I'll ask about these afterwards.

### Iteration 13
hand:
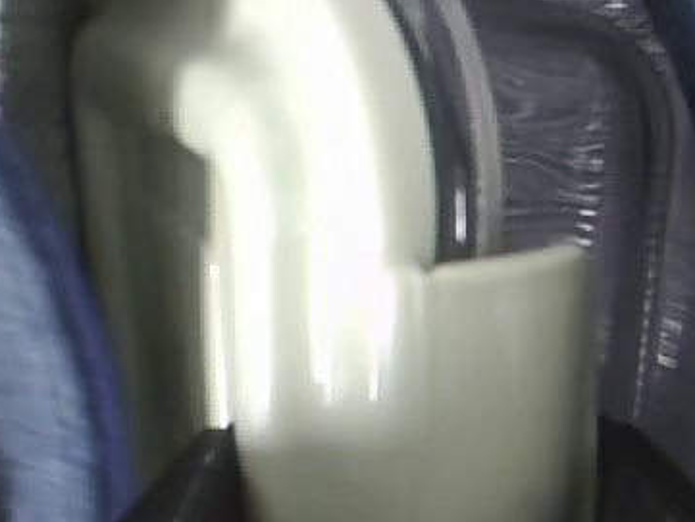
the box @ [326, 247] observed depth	9.3 cm
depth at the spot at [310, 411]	9.6 cm

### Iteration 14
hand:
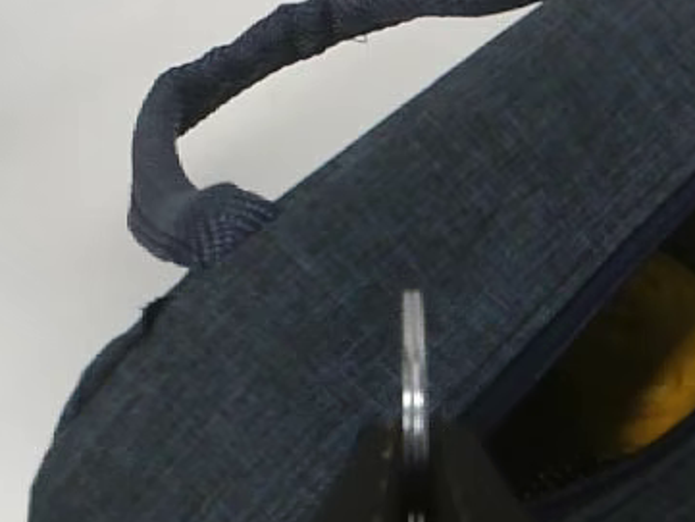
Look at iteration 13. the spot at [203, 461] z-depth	10.5 cm
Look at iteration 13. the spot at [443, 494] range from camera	9.3 cm
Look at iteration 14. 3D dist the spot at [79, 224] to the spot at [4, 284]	4.1 cm
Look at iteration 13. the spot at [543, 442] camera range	9.6 cm
